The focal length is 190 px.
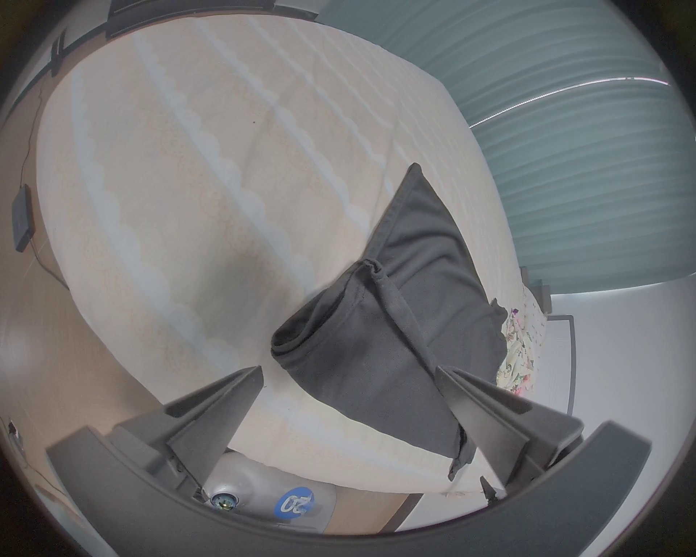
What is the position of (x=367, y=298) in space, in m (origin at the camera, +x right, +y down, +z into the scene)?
(0.017, 0.017, 0.163)

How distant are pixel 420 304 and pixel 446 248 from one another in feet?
0.360

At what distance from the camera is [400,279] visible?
18.9 centimetres

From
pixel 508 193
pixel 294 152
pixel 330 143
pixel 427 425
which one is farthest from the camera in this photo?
pixel 508 193

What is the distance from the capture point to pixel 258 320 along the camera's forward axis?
11.1 centimetres

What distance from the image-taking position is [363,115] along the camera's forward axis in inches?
7.81

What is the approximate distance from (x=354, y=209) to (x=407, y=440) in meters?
0.280

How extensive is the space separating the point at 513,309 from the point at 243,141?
114.5cm

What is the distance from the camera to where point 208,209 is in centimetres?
9.5

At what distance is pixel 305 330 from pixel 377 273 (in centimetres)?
7.8

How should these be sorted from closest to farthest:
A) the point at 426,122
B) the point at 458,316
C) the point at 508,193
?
1. the point at 458,316
2. the point at 426,122
3. the point at 508,193

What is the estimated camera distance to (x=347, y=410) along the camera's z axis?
0.463 ft

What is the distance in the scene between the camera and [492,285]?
0.461 metres

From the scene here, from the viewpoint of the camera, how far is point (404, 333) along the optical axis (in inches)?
7.23

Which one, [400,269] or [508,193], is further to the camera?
[508,193]

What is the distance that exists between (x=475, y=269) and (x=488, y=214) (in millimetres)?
375

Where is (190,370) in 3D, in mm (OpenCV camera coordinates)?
(-93, 54, 84)

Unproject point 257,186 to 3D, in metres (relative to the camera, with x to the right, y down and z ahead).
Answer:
(-0.063, -0.064, 0.115)

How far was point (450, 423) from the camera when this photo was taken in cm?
24.0

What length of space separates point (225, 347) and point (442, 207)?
0.322 metres

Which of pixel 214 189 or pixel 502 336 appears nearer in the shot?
pixel 214 189

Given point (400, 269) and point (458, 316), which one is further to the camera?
point (458, 316)

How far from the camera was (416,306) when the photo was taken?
0.205 metres
